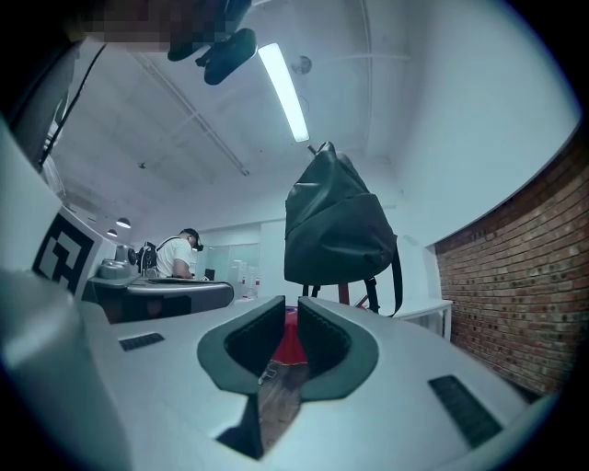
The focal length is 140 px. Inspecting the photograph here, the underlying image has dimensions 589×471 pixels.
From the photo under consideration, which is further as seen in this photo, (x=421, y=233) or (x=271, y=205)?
(x=271, y=205)

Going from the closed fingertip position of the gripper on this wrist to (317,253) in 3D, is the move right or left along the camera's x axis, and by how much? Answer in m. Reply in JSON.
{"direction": "right", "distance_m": 0.059}

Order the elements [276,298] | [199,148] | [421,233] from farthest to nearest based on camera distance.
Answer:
[199,148], [421,233], [276,298]

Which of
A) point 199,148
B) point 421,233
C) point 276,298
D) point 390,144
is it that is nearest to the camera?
point 276,298

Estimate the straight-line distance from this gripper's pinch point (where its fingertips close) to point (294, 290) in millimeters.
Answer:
1970

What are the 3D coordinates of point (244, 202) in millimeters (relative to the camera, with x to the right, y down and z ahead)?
(-1017, -602, 2719)

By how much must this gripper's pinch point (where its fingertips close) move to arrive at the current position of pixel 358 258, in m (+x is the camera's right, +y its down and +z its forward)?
(0.131, -0.002, 0.144)

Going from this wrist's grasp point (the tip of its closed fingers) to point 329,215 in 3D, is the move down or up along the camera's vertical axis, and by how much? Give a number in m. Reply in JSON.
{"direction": "up", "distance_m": 0.089}

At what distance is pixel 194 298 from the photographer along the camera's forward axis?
8.5 cm

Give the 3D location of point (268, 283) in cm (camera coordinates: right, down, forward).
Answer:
(-39.9, 80.0, 205.6)

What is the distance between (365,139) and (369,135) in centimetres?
12.5

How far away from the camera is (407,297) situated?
1.49m

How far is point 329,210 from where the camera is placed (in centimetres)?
29.9

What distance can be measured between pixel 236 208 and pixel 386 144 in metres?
3.08

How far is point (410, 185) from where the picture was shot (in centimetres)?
164.7

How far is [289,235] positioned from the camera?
0.43 m

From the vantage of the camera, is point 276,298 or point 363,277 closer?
point 276,298

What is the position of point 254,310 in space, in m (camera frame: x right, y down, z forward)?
(-0.025, 0.049, 0.078)

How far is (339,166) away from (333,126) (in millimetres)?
2157

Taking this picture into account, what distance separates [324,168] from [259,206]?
2.37 m

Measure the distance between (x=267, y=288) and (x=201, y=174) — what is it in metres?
3.13

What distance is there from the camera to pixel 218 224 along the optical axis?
9.043ft

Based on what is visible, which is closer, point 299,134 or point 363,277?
point 363,277

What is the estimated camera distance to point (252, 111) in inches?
65.05

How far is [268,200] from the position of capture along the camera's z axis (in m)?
2.56

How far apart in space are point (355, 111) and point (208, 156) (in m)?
2.85

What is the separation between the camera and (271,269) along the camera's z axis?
6.954 ft
